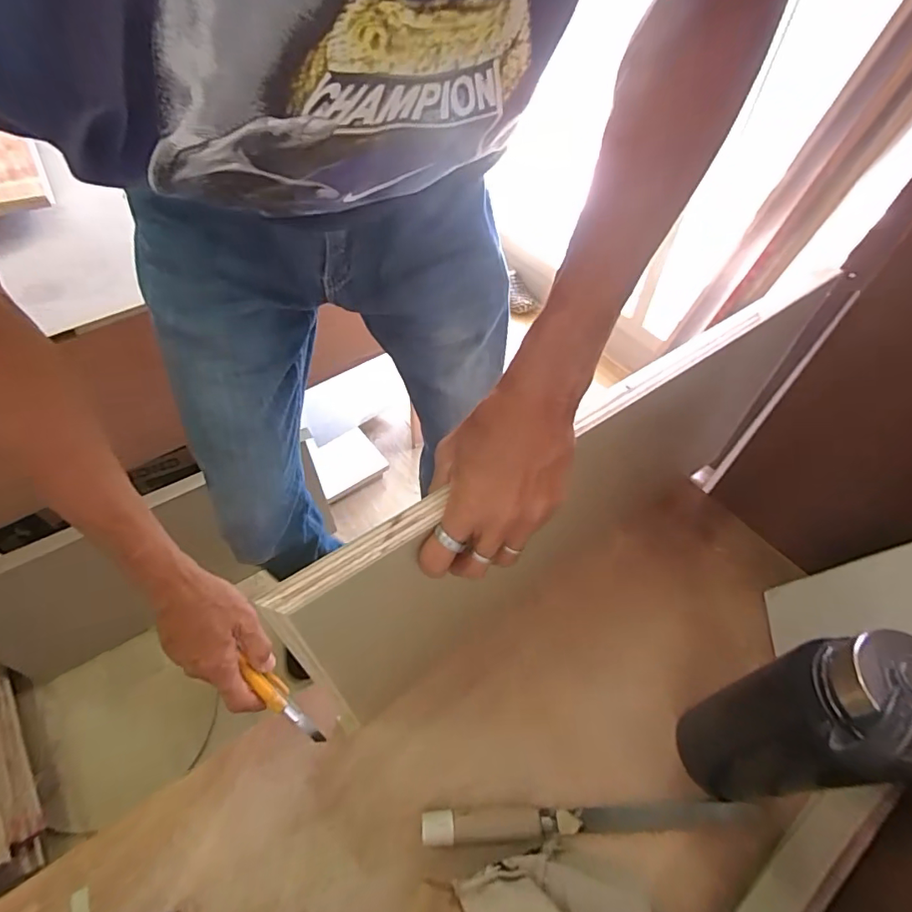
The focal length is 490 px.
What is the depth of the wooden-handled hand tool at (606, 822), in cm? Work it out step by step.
Opposite edges: (420, 828), (754, 809)
True span parallel to the image plane ≈ 30.6 cm
Span in pixels = √((754 − 420)² + (828 − 809)²) = 335 px
Depth = focal length × true span ÷ span in pixels = 490 × 30.6 ÷ 335 = 44.8 cm
